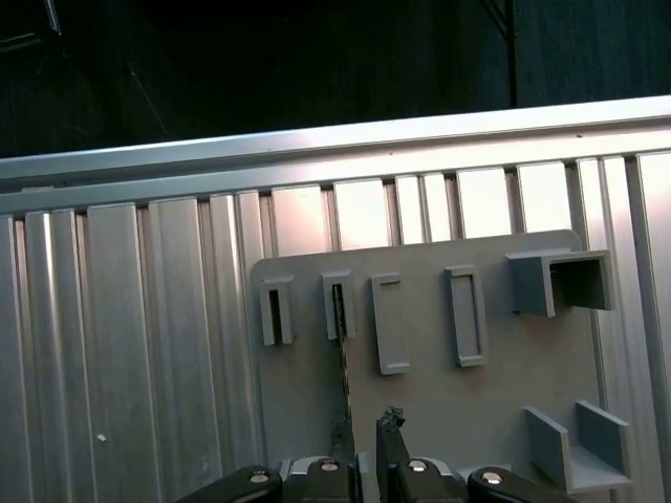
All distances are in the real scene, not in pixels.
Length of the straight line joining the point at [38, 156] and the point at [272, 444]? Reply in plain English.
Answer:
0.235 m or so.
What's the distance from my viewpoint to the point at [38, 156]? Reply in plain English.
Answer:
0.263 m from the camera.
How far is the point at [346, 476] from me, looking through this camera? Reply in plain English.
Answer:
0.109 m or so.
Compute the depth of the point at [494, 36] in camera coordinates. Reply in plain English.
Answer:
Around 1.092 m.
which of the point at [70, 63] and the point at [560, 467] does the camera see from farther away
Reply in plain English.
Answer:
The more distant is the point at [70, 63].
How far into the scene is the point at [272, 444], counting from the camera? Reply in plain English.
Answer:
Somewhere near 0.255 m.
